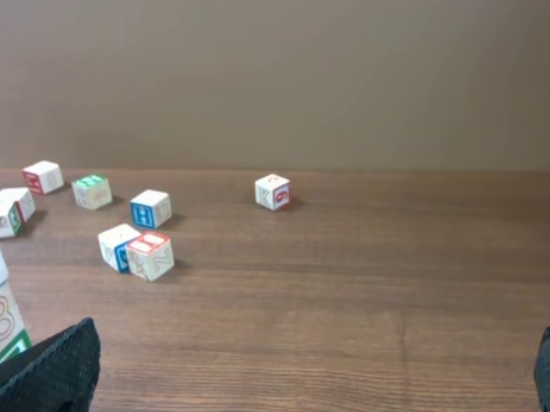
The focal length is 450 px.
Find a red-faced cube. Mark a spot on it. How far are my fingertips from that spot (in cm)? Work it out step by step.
Where the fingertips would meet: pixel (317, 348), depth ≈ 9.5 cm
Red-faced cube: pixel (271, 187), depth ≈ 52.3 cm
Forward = object depth - fingertip depth = 52.3 - 9.5 = 42.8 cm
Right of the fingertips ≈ -5.4 cm
Down from the fingertips ≈ -2.8 cm
Distance = √(forward² + right² + down²) = √(42.8² + (-5.4)² + (-2.8)²) = 43.2 cm
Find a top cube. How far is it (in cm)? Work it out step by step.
Pixel: (41, 175)
Opposite edges: (26, 184), (60, 171)
Size in the image = √((60 - 26)² + (184 - 171)²) = 36 px
True size ≈ 4.3 cm
Depth = focal length · true size / size in the image = 450 · 4.3 / 36 = 53.8 cm
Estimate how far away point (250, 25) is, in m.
0.562
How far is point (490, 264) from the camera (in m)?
0.435
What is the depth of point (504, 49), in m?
0.567
